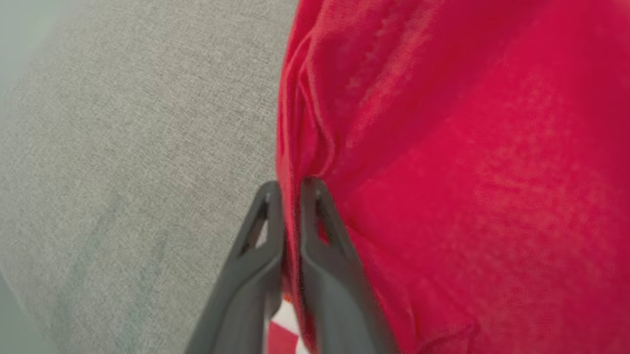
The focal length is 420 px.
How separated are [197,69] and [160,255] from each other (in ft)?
0.348

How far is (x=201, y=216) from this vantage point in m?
0.195

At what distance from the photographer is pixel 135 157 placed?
0.761 ft

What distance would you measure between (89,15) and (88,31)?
26mm

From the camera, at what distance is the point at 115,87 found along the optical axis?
10.53 inches

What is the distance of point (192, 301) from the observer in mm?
183

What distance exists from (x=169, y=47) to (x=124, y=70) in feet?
0.128

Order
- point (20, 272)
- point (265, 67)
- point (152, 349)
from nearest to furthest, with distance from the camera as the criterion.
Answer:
point (152, 349), point (265, 67), point (20, 272)

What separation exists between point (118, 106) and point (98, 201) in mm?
63

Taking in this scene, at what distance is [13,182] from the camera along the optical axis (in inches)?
11.21

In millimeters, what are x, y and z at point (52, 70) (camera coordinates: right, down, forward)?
(-213, -87, 321)

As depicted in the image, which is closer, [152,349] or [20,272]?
[152,349]

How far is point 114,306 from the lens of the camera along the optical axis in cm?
20.5

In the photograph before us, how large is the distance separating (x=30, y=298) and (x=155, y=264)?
10.5 centimetres

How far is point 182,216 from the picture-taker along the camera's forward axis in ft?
0.660

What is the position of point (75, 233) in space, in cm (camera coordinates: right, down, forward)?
(-13.9, 3.3, 23.5)

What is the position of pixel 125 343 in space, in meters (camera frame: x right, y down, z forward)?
(-0.089, 0.079, 0.195)

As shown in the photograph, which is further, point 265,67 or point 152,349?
point 265,67

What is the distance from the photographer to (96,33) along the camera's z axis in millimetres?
314

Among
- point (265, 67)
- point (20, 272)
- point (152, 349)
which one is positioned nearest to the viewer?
point (152, 349)

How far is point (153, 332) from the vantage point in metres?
0.189

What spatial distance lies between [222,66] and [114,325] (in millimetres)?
145
